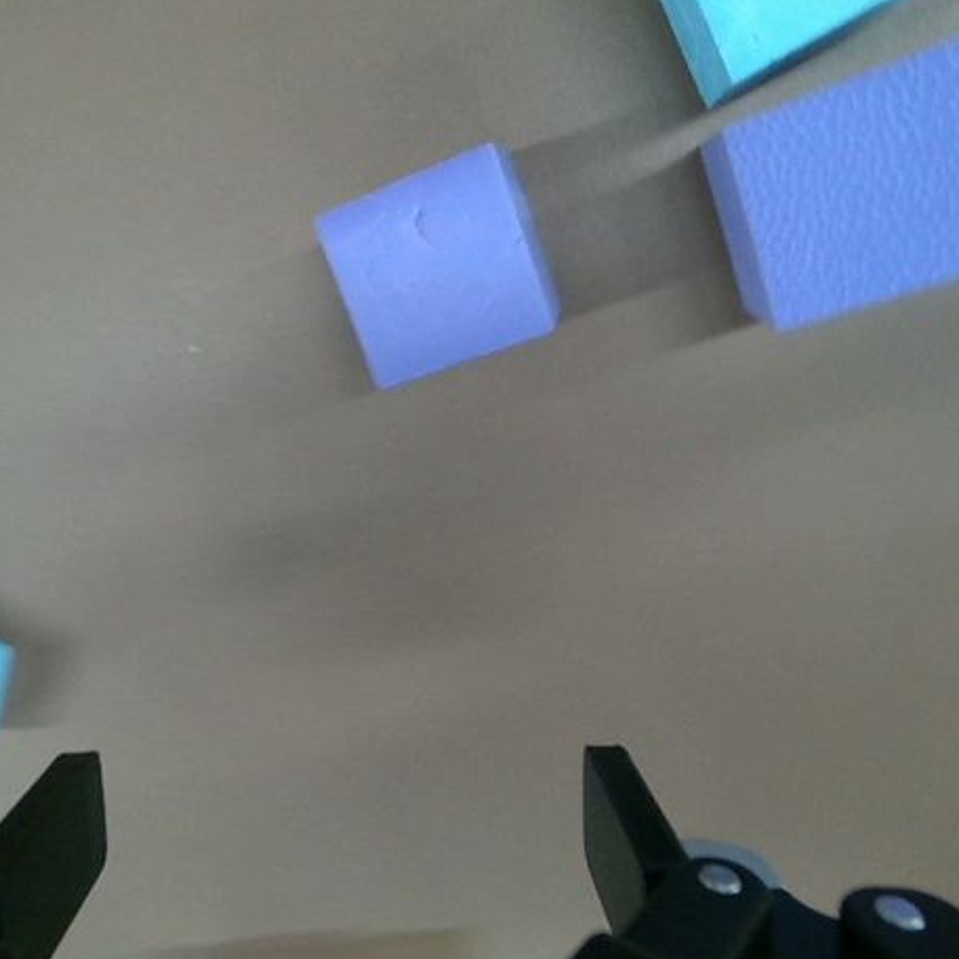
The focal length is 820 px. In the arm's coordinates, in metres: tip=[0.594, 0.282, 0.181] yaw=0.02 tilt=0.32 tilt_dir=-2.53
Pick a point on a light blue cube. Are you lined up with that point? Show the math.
Light blue cube: pixel (745, 15)
Going straight down, the gripper lands at: (485, 485)
Offset right in the picture ~ 0.076 m
Offset up in the picture ~ 0.158 m
Picture right, in the arm's axes = (cos(yaw), sin(yaw)) = (cos(0.02), sin(0.02)) = (1.000, 0.020)
Picture up, in the arm's axes = (-sin(yaw), cos(yaw)) = (-0.020, 1.000)
Move = offset right * picture right + offset up * picture up = 0.076 * (1.000, 0.020) + 0.158 * (-0.020, 1.000) = (0.073, 0.160) m
New position = tip + move = (0.594, 0.282) + (0.073, 0.160) = (0.667, 0.442) m
Distance to move = sqrt(0.073**2 + 0.160**2) = 0.176 m
Lined up (within 0.02 m)? 0.176 >= 0.02, so no
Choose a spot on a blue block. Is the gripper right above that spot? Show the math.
Blue block: pixel (438, 263)
Going straight down, the gripper lands at: (485, 485)
Offset right in the picture ~ -0.007 m
Offset up in the picture ~ 0.091 m
Picture right, in the arm's axes = (cos(yaw), sin(yaw)) = (cos(0.02), sin(0.02)) = (1.000, 0.020)
Picture up, in the arm's axes = (-sin(yaw), cos(yaw)) = (-0.020, 1.000)
Move = offset right * picture right + offset up * picture up = -0.007 * (1.000, 0.020) + 0.091 * (-0.020, 1.000) = (-0.009, 0.091) m
New position = tip + move = (0.594, 0.282) + (-0.009, 0.091) = (0.585, 0.373) m
Distance to move = sqrt((-0.009)**2 + 0.091**2) = 0.091 m
Lined up (within 0.02 m)? 0.091 >= 0.02, so no
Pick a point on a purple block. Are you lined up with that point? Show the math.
Purple block: pixel (852, 190)
Going straight down, the gripper lands at: (485, 485)
Offset right in the picture ~ 0.108 m
Offset up in the picture ~ 0.112 m
Picture right, in the arm's axes = (cos(yaw), sin(yaw)) = (cos(0.02), sin(0.02)) = (1.000, 0.020)
Picture up, in the arm's axes = (-sin(yaw), cos(yaw)) = (-0.020, 1.000)
Move = offset right * picture right + offset up * picture up = 0.108 * (1.000, 0.020) + 0.112 * (-0.020, 1.000) = (0.106, 0.114) m
New position = tip + move = (0.594, 0.282) + (0.106, 0.114) = (0.700, 0.396) m
Distance to move = sqrt(0.106**2 + 0.114**2) = 0.156 m
Lined up (within 0.02 m)? 0.156 >= 0.02, so no
